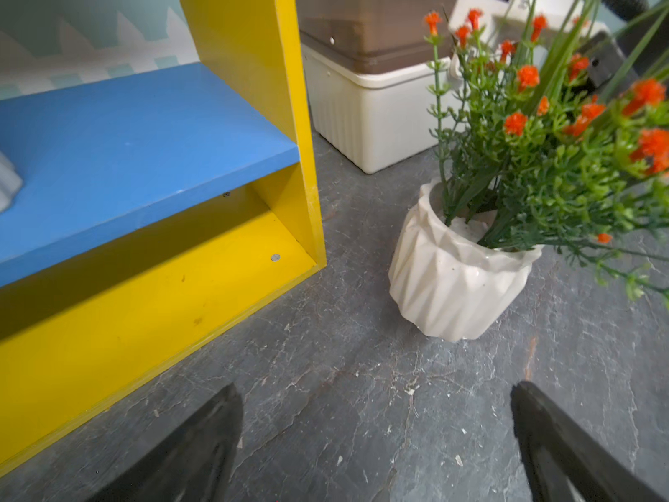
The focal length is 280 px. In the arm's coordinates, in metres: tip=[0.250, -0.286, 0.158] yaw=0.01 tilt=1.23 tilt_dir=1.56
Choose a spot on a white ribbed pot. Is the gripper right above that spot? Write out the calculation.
White ribbed pot: pixel (456, 281)
Going straight down, the gripper lands at: (365, 469)
Gap right in the picture ~ 0.052 m
Gap up in the picture ~ 0.073 m
Picture right, in the arm's axes = (cos(yaw), sin(yaw)) = (cos(0.01), sin(0.01)) = (1.000, 0.010)
Picture up, in the arm's axes = (-sin(yaw), cos(yaw)) = (-0.010, 1.000)
Move = gap right * picture right + gap up * picture up = 0.052 * (1.000, 0.010) + 0.073 * (-0.010, 1.000) = (0.051, 0.074) m
New position = tip + move = (0.250, -0.286) + (0.051, 0.074) = (0.301, -0.212) m
Distance to move = sqrt(0.051**2 + 0.074**2) = 0.090 m
Lined up (within 0.02 m)? 0.090 >= 0.02, so no
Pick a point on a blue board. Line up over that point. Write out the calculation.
Blue board: pixel (122, 150)
Going straight down, the gripper lands at: (365, 469)
Gap right in the picture ~ -0.170 m
Gap up in the picture ~ 0.144 m
Picture right, in the arm's axes = (cos(yaw), sin(yaw)) = (cos(0.01), sin(0.01)) = (1.000, 0.010)
Picture up, in the arm's axes = (-sin(yaw), cos(yaw)) = (-0.010, 1.000)
Move = gap right * picture right + gap up * picture up = -0.170 * (1.000, 0.010) + 0.144 * (-0.010, 1.000) = (-0.171, 0.142) m
New position = tip + move = (0.250, -0.286) + (-0.171, 0.142) = (0.079, -0.144) m
Distance to move = sqrt((-0.171)**2 + 0.142**2) = 0.222 m
Lined up to begin with (within 0.02 m)? 0.222 >= 0.02, so no
